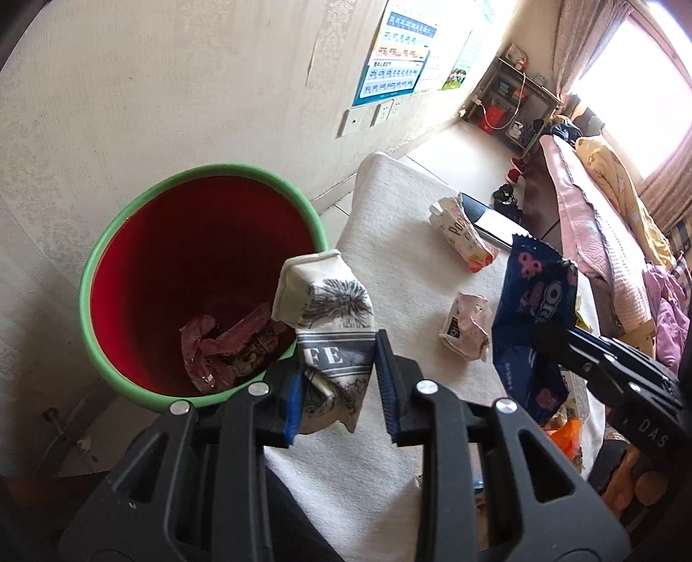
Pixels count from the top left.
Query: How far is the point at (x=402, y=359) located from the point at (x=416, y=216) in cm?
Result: 27.3
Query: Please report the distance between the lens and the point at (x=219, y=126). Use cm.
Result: 33.3
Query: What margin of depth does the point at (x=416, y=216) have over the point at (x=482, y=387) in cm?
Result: 10.2
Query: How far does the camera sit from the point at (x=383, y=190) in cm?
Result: 34.3
